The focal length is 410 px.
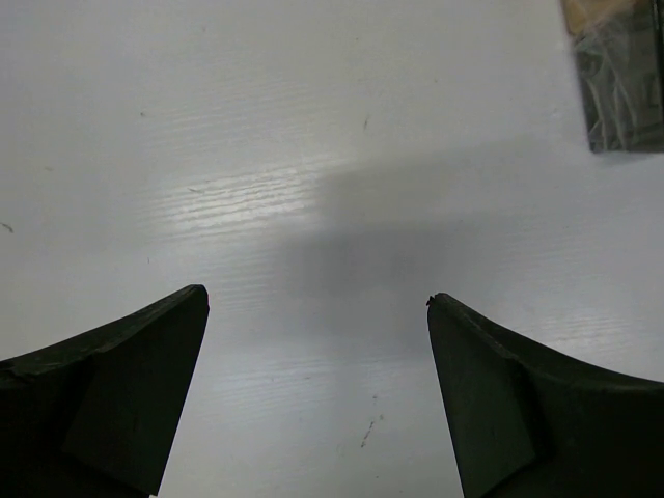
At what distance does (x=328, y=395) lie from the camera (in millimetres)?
278

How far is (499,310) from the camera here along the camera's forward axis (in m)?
0.271

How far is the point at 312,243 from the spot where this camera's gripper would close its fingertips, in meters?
0.117

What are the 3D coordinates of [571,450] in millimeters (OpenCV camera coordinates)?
(36, 30, 61)

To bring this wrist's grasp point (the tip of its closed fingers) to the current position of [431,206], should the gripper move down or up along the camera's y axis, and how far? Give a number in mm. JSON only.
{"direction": "up", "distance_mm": 46}

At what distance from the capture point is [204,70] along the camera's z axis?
25.0 centimetres

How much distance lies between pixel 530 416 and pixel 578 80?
0.833 ft

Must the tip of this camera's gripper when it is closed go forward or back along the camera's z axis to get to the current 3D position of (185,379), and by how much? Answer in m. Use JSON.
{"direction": "back", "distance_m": 0.020}

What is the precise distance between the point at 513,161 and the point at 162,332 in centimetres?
23.3

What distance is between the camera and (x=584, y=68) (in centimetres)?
24.2

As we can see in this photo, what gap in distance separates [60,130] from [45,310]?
0.118m

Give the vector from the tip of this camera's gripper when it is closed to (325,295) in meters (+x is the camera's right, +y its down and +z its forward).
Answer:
(0.002, 0.011, 0.119)

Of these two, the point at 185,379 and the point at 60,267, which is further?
the point at 60,267

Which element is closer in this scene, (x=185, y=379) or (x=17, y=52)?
(x=185, y=379)

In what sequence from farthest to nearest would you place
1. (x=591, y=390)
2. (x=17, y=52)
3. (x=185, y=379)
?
(x=17, y=52) → (x=185, y=379) → (x=591, y=390)

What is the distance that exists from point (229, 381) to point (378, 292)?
0.117 meters

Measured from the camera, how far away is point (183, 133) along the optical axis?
10.04 inches

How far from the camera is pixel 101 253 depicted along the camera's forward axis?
26.4 centimetres

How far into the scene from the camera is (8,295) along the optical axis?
26.7 cm

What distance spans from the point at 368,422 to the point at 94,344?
228mm

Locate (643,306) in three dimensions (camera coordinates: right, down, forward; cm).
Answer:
(21.0, 3.6, 27.1)

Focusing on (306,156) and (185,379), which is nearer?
(185,379)

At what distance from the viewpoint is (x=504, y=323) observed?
0.892 feet

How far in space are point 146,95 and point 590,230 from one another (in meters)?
0.297

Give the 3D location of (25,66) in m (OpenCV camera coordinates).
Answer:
(-0.190, -0.115, 0.249)

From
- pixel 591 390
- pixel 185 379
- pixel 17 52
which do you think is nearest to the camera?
pixel 591 390

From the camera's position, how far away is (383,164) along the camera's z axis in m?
0.258
